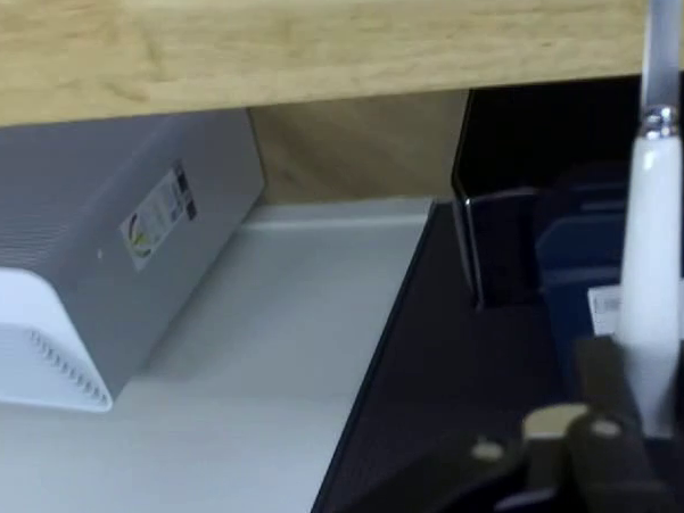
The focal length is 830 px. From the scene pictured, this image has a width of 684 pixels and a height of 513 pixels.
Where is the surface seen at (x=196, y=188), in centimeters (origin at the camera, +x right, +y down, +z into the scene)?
(-20.1, -9.6, 126.4)

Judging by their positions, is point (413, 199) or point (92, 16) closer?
point (92, 16)

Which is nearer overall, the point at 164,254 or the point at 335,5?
the point at 335,5

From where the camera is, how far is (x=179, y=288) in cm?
127.2

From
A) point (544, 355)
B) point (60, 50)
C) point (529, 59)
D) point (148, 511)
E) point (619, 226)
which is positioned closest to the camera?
point (529, 59)

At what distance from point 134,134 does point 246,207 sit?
27.0 cm

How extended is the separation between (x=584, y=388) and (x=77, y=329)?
39.67 inches

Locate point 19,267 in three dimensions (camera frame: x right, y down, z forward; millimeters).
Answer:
(-355, 15, 1030)

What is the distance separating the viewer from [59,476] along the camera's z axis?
1175 millimetres

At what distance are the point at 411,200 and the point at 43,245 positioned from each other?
1.852 feet

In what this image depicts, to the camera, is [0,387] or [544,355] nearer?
[544,355]

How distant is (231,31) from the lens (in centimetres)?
47.1

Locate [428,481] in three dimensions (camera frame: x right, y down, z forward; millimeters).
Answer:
(12, 31, 112)

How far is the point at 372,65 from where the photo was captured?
0.453 meters

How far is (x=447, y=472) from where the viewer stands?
0.371 ft

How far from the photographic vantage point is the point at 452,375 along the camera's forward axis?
1.032 meters

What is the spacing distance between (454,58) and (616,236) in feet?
1.227

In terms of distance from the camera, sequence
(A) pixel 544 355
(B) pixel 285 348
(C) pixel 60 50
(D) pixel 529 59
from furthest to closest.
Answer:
(B) pixel 285 348, (A) pixel 544 355, (C) pixel 60 50, (D) pixel 529 59

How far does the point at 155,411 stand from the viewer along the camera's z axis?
120.9 cm

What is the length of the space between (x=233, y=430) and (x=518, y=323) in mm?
398

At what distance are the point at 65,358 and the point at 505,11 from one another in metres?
0.878

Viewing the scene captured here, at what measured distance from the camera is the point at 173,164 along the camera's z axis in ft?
3.945

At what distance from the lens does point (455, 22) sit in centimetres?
41.9
